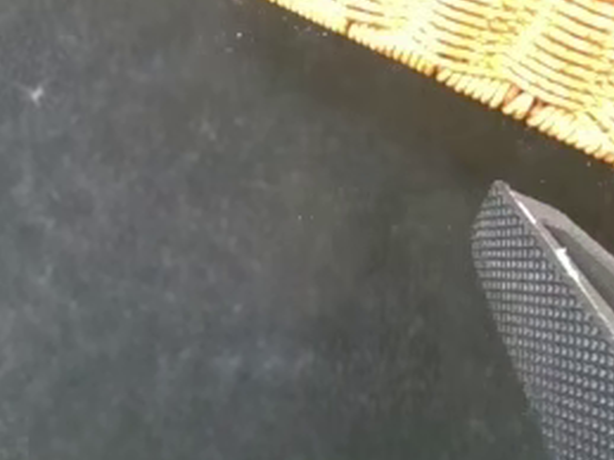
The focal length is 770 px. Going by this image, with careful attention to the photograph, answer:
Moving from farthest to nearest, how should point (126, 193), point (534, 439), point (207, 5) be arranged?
point (207, 5) > point (126, 193) > point (534, 439)

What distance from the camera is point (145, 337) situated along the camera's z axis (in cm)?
22.2

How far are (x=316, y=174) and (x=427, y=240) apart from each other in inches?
1.51

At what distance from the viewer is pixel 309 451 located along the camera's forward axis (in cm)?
21.0

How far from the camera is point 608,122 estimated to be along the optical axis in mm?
230

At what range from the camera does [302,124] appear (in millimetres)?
252

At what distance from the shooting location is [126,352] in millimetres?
220

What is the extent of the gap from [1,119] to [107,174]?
0.151ft

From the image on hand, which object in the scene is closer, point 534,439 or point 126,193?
point 534,439

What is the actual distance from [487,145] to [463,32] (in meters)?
0.036

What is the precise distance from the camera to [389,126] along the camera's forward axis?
25.2 cm

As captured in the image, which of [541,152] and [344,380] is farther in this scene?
[541,152]

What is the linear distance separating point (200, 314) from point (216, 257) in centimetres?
1.8

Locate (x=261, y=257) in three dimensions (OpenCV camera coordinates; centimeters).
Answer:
(-1.4, 0.8, 23.3)

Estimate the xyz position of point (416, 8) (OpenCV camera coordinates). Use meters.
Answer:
(0.030, -0.064, 0.236)

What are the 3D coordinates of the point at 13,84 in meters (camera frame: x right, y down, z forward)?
(-0.103, -0.052, 0.258)

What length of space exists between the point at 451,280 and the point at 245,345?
61mm

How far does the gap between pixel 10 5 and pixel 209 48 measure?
3.12 inches

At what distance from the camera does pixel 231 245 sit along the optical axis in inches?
9.21

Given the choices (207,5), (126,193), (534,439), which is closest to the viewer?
(534,439)

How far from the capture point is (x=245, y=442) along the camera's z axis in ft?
0.691

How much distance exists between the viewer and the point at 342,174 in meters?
0.244
